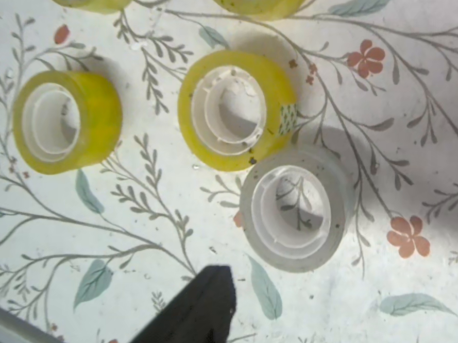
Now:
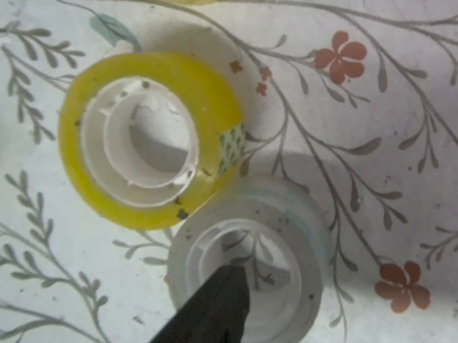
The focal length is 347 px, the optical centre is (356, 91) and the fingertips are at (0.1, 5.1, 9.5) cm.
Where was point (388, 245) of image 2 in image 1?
[398, 202]
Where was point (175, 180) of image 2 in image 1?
[248, 139]
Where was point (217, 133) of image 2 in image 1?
[279, 105]
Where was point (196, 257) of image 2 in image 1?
[259, 193]
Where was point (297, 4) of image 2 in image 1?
[337, 21]
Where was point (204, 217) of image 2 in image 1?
[266, 164]
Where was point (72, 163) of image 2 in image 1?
[184, 121]
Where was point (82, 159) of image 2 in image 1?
[191, 120]
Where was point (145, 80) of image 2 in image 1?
[233, 69]
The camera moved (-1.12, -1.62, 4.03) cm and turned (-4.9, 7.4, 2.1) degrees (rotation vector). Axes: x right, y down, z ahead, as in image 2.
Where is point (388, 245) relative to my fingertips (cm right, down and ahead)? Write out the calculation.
In image 1: (398, 202)
Lens distortion: small
Without the rotation = (398, 202) rotated by (4.9, -7.4, -2.1) degrees = (356, 169)
Disparity in y = 169 − 245 = -76 px
Pixels from centre = 169 − 91 = 78 px
Depth = (focal length × move down − pixels from centre × move ahead) ÷ disparity = (347 × (-1.62) − 78 × 4.03) ÷ (-76) = (-562.14 − 314.34) ÷ (-76) = -876.48 ÷ (-76) = 11.5 cm
Right of the camera ≈ 1.1 cm
Down from the camera ≈ 4.8 cm
From the fingertips = (right, down, depth) − fingertips = (1.1, 4.8, 11.5) − (0.1, 5.1, 9.5) = (1.0, -0.3, 2.0) cm
Would closing now pinch that exact spot? no
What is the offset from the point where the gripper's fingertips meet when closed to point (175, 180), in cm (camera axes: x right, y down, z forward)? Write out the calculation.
In image 1: (248, 139)
Lens distortion: small
Without the rotation = (248, 139) rotated by (4.9, -7.4, -2.1) degrees = (199, 116)
Disparity in y = 116 − 180 = -64 px
Pixels from centre = 116 − 91 = 25 px
Depth = (focal length × move down − pixels from centre × move ahead) ÷ disparity = (347 × (-1.62) − 25 × 4.03) ÷ (-64) = (-562.14 − 100.75) ÷ (-64) = -662.89 ÷ (-64) = 10.4 cm
Right of the camera ≈ -5.4 cm
Down from the camera ≈ 2.5 cm
From the fingertips = (right, down, depth) − fingertips = (-5.4, 2.5, 10.4) − (0.1, 5.1, 9.5) = (-5.5, -2.6, 0.9) cm
Would closing now pinch that exact spot? no
